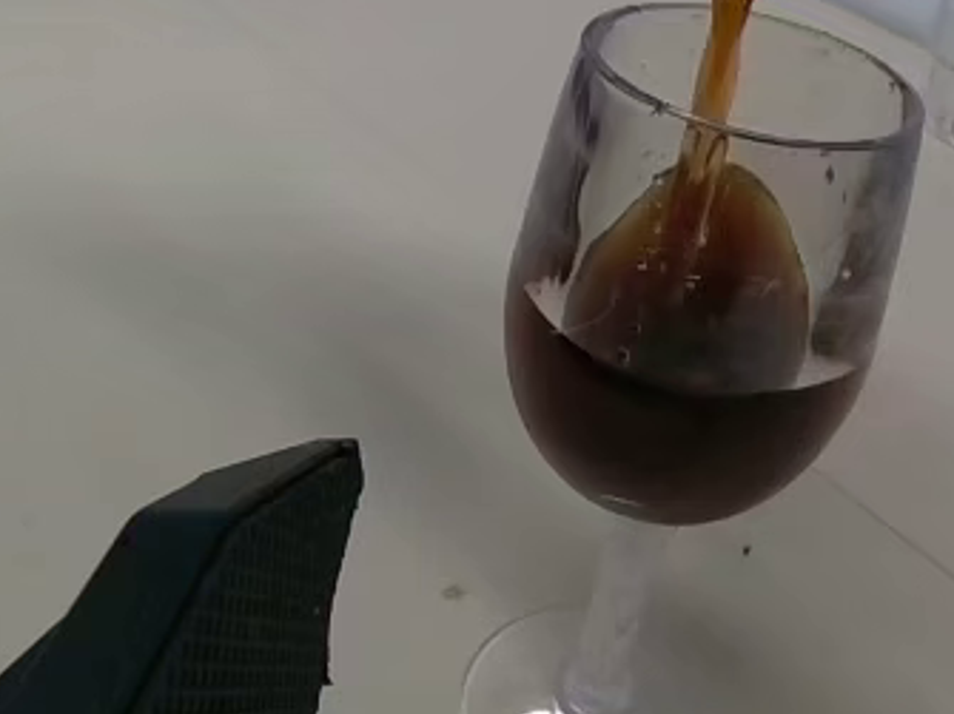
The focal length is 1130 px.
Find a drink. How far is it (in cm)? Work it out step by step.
Position in the image: (659, 453)
Endpoints: (513, 382), (810, 460)
Size in pixels = sqrt((810 - 513)**2 + (460 - 382)**2) = 307 px
True size ~ 5.6 cm
Depth = focal length * true size / size in pixels = 1130 * 5.6 / 307 = 20.6 cm
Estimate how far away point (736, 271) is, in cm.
17.7
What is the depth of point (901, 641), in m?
0.33
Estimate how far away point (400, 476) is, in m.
0.34
